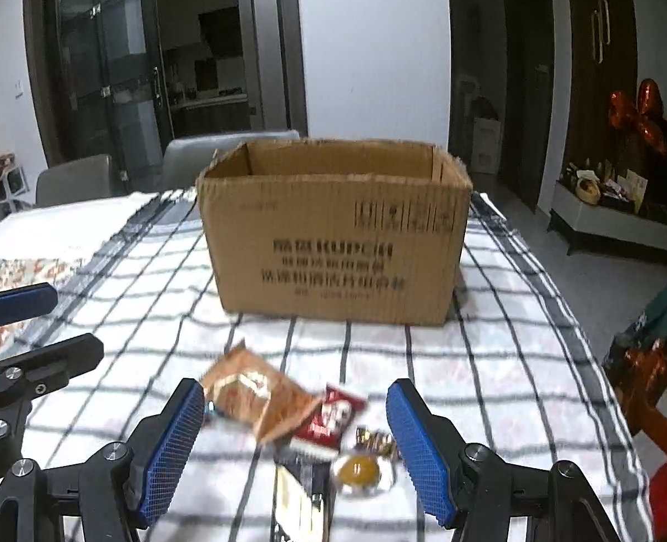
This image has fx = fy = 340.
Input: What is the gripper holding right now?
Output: nothing
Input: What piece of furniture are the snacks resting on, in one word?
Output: table
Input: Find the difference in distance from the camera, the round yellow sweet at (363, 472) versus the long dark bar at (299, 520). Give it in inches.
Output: Approximately 1.1 inches.
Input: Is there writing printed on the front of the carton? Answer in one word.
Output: yes
